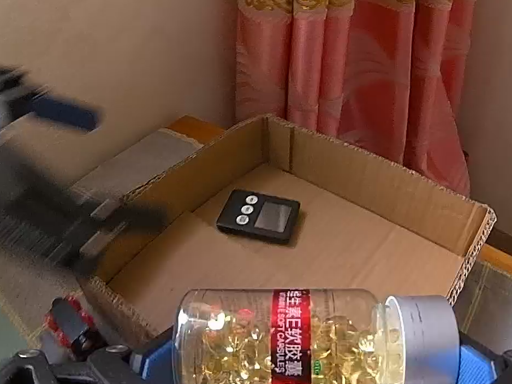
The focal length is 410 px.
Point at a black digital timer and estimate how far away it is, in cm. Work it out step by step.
Position in the image: (255, 215)
Edges: (223, 208), (295, 223)
Apparent size = √((295 - 223)² + (223 - 208)²) = 74 px
Actual size ≈ 7.1 cm
Depth = focal length · actual size / apparent size = 410 · 7.1 / 74 = 39.3 cm
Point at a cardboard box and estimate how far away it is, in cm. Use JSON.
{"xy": [376, 227], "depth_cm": 39.7}
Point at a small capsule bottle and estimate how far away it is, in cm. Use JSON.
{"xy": [292, 353], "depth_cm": 10.6}
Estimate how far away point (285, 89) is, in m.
0.57
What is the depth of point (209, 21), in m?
0.51
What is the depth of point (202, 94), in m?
0.58
